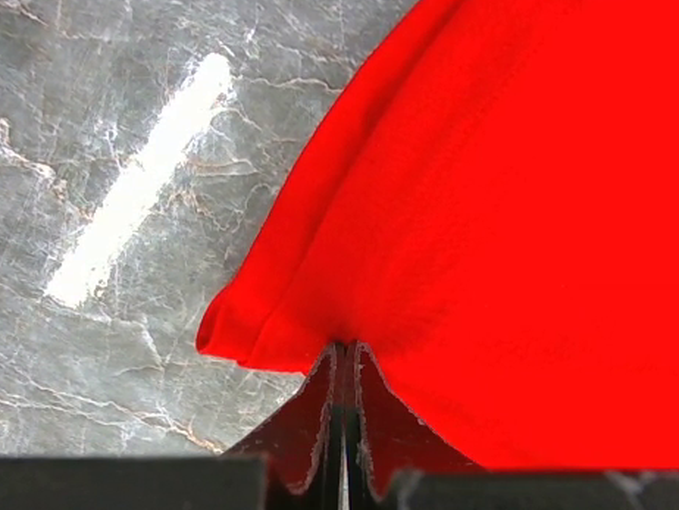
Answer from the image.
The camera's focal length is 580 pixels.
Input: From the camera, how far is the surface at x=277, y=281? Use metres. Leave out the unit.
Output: 0.156
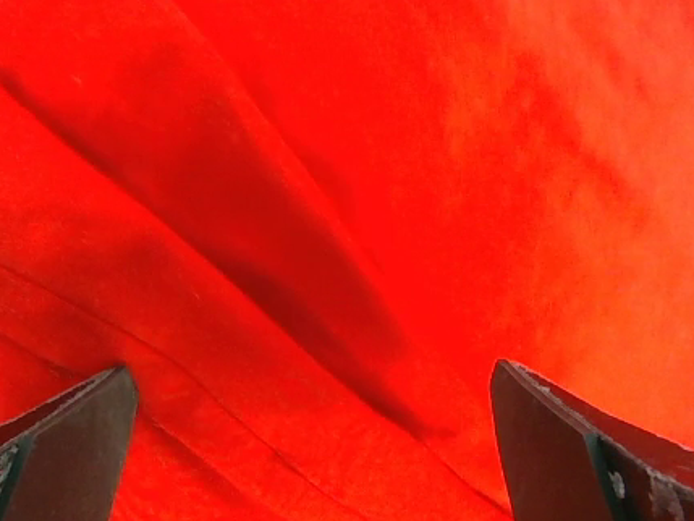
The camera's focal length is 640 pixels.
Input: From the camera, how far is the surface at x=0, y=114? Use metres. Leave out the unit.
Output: 0.136
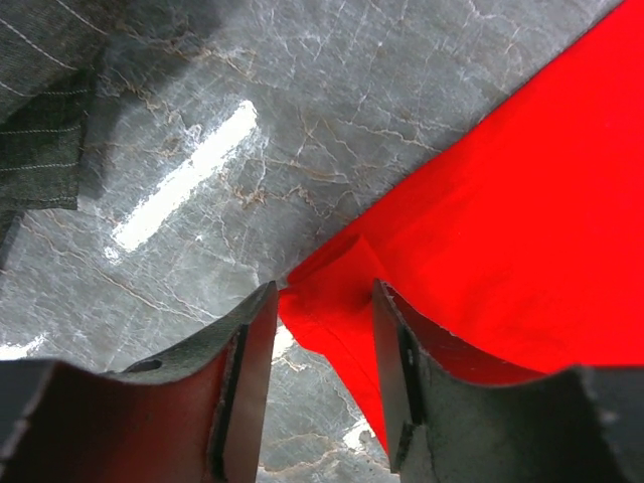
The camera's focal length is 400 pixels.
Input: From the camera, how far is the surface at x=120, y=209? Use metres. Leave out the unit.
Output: 0.155
